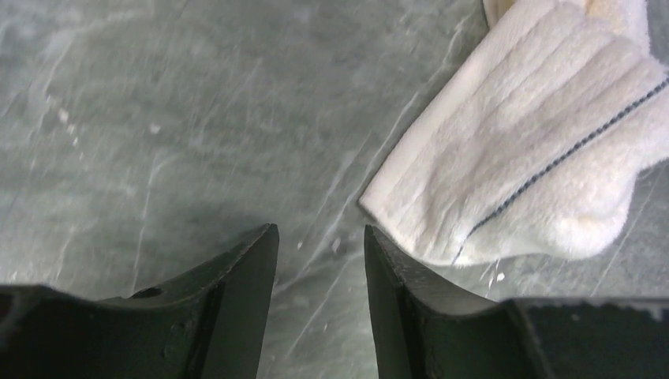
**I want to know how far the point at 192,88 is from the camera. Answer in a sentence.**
The point at 192,88 sits about 12.8 cm away.

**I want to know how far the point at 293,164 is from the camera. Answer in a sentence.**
The point at 293,164 sits about 15.3 cm away.

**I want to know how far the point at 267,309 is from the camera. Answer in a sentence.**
The point at 267,309 sits about 13.0 cm away.

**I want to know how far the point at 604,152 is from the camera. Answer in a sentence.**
The point at 604,152 sits about 13.6 cm away.

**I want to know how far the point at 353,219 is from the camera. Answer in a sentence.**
The point at 353,219 sits about 17.4 cm away.

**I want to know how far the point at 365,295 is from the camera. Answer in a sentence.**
The point at 365,295 sits about 18.7 cm away.

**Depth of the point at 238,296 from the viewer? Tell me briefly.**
9.3 cm from the camera.

